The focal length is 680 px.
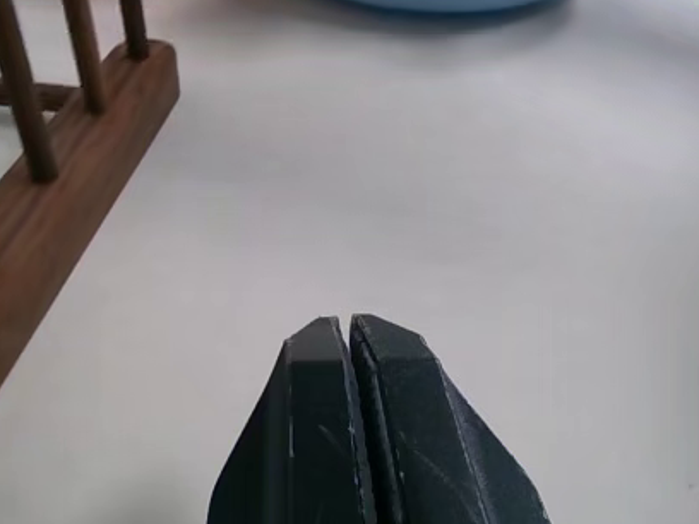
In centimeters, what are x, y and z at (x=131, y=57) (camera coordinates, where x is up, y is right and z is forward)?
(7.2, -7.7, 23.4)

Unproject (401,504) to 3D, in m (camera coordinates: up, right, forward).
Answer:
(-0.022, 0.005, 0.062)

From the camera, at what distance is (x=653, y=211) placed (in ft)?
0.77

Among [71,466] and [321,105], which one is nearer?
[71,466]

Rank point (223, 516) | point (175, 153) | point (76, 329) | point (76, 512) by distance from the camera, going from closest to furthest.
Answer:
1. point (223, 516)
2. point (76, 512)
3. point (76, 329)
4. point (175, 153)

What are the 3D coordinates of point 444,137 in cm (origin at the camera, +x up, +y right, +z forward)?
(4.6, 3.5, 25.7)

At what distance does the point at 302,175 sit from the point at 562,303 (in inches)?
3.71

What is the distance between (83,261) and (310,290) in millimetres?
69

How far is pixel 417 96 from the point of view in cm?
27.7

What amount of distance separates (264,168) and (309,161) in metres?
0.02

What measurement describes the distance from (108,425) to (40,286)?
0.04 m

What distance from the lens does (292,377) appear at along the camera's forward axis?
0.07 metres

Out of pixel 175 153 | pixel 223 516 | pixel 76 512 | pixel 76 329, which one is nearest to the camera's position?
pixel 223 516

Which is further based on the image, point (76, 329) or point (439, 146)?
point (439, 146)

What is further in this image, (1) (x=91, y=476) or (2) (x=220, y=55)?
(2) (x=220, y=55)

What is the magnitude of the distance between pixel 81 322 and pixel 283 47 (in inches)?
6.64

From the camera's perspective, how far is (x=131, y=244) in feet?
0.67

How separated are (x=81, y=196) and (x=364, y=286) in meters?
0.08

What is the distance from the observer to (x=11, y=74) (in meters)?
0.15

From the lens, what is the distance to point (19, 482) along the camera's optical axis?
143mm

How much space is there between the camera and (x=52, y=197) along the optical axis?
0.586 ft

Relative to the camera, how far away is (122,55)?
236 millimetres

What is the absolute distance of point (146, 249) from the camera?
20.3 centimetres
